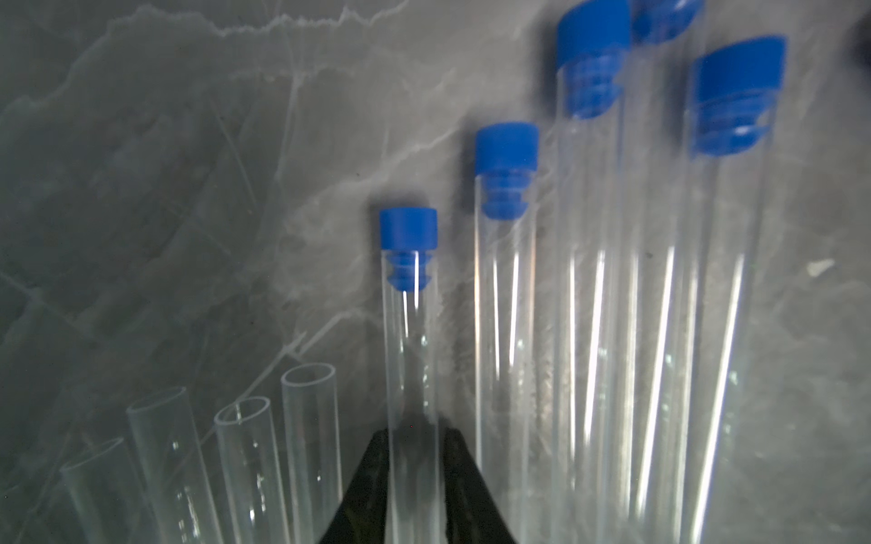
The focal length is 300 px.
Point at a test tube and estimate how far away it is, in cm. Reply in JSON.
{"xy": [409, 225], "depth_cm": 8.1}
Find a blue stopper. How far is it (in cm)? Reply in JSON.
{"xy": [506, 142], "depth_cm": 7.3}
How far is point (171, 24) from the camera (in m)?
0.090
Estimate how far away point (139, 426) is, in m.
0.107
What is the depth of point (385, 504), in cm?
7.8
